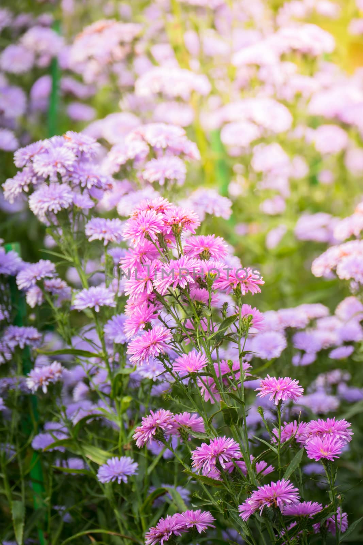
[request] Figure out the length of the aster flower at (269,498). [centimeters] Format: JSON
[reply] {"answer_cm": 3.8}
